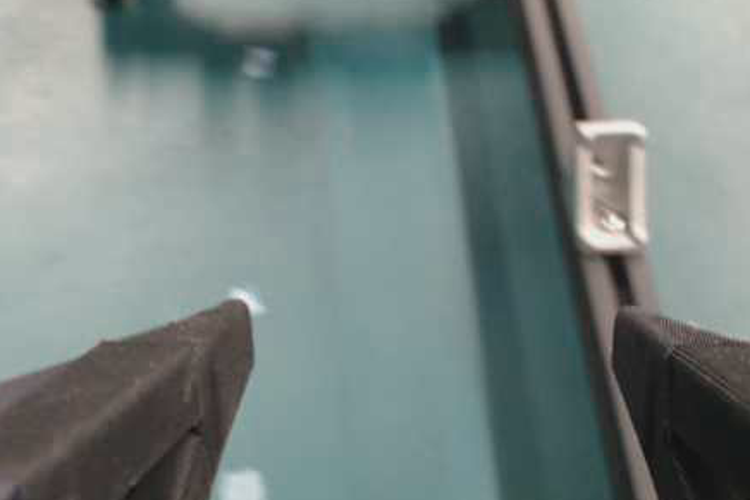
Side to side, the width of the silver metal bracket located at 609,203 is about 0.022 m.
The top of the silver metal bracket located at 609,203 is 0.063 m above the work surface.
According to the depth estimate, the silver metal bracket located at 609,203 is 0.331 m from the camera.
